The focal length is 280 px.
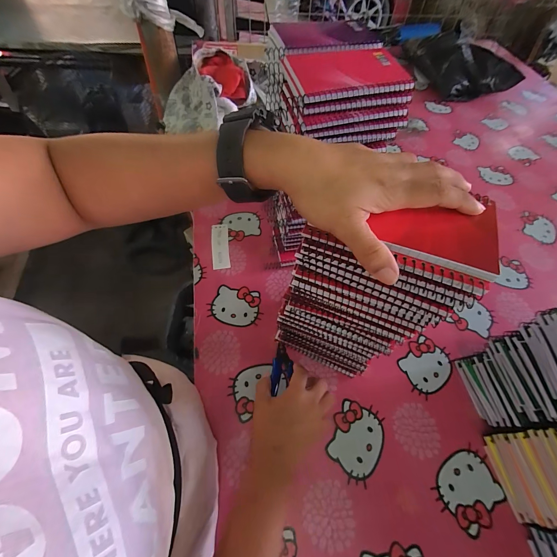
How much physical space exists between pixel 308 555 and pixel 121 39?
5.885ft

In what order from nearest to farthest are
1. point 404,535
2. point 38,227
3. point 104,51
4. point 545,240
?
point 38,227, point 404,535, point 545,240, point 104,51

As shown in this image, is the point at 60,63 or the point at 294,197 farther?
the point at 60,63

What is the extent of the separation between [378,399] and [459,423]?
11.5 cm

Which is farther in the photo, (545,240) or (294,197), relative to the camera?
(545,240)

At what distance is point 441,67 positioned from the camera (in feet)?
2.777

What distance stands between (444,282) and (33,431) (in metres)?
0.263

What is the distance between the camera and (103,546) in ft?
0.469

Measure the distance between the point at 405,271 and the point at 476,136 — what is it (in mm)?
817

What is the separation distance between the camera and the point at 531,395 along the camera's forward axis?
0.325 meters

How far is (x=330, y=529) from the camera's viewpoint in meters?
0.328

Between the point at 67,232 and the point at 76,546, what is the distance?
232mm

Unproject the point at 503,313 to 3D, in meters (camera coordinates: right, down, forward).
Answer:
(0.393, 0.061, 0.484)

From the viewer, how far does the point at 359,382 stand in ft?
1.352

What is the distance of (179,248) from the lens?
149.7cm

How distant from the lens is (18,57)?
4.232 feet

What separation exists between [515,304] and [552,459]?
27.2cm

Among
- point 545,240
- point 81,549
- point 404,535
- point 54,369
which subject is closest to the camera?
point 81,549

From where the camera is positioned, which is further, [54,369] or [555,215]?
[555,215]

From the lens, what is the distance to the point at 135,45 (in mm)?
1218

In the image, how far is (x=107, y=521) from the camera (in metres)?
0.151

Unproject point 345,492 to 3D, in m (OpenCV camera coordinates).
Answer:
(0.084, 0.269, 0.348)

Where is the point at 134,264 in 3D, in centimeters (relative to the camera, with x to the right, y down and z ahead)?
(-75.1, -7.0, 144.2)
